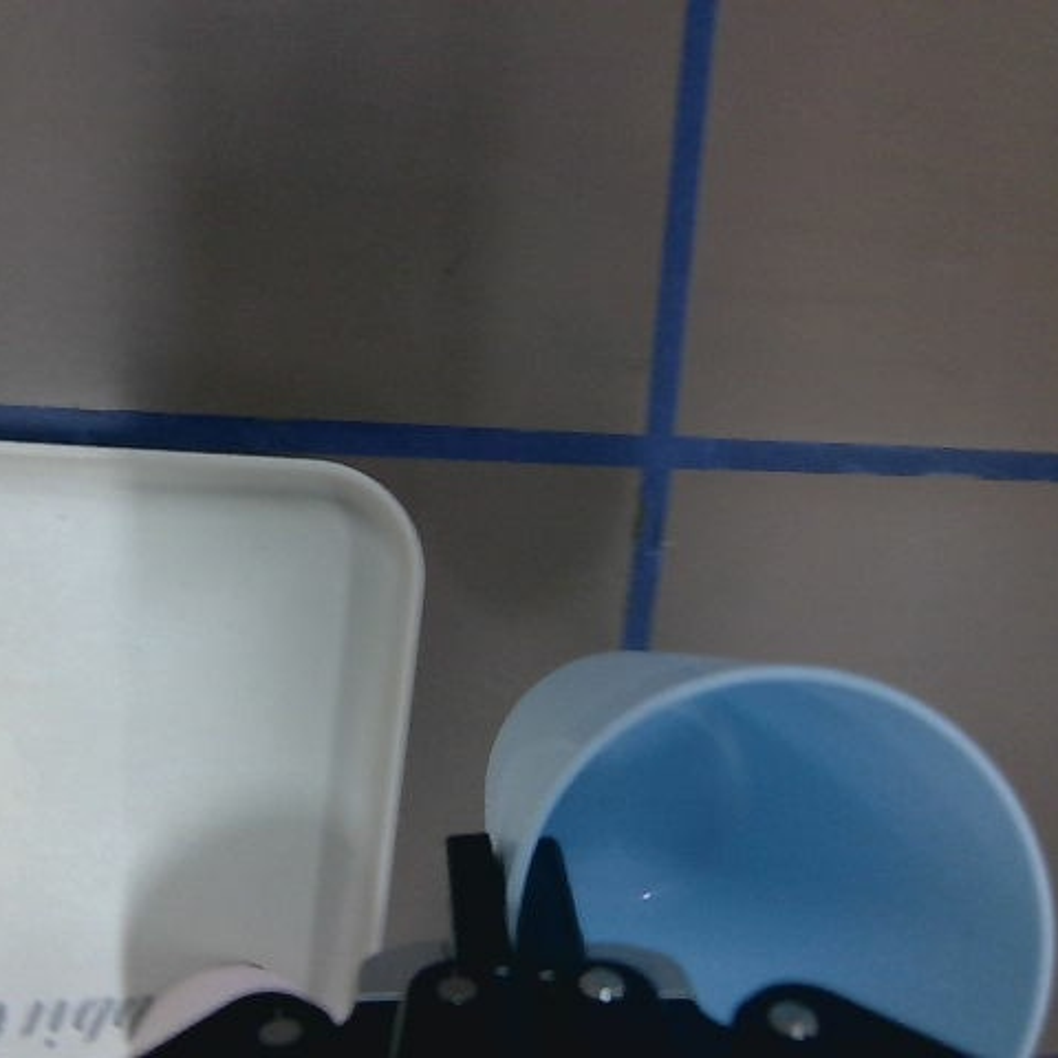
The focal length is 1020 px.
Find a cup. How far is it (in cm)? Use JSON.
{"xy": [763, 825], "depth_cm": 20.2}
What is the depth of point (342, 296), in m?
0.289
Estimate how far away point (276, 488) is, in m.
0.290
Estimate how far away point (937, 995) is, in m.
0.160
